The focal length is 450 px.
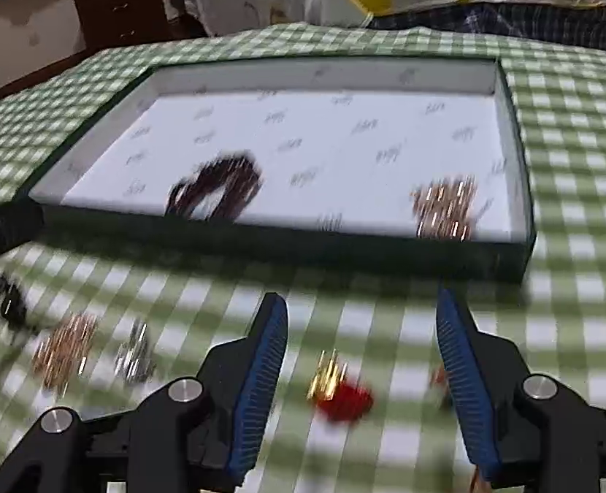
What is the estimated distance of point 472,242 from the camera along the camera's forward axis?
0.600 ft

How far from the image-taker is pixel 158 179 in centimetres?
31.4

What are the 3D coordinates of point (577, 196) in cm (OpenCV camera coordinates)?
(16.6, -2.7, 23.5)

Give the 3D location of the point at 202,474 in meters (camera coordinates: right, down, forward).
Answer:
(-0.018, 0.039, 0.069)

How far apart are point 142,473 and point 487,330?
166mm

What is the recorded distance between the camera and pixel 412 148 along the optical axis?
293 mm

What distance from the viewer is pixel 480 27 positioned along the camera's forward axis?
0.590 metres

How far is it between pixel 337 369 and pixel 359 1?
519 mm

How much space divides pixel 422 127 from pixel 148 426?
28.8cm

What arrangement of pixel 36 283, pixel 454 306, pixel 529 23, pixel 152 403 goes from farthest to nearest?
pixel 529 23, pixel 36 283, pixel 454 306, pixel 152 403

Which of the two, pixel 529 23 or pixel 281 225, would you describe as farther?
pixel 529 23

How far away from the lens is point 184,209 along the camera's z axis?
274 mm

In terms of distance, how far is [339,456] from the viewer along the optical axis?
16.1 cm

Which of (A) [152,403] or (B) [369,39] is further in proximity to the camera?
(B) [369,39]

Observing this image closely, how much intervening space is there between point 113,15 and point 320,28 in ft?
5.997

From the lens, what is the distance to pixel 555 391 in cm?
7.1

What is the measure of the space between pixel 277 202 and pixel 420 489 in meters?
0.183

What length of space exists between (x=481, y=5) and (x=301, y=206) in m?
0.535

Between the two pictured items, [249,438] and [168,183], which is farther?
[168,183]

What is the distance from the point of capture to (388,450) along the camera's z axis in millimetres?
159

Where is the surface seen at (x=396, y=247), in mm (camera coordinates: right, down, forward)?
(41, 1, 197)

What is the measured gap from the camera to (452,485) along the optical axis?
143 mm

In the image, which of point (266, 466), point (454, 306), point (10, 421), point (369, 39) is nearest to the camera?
point (454, 306)
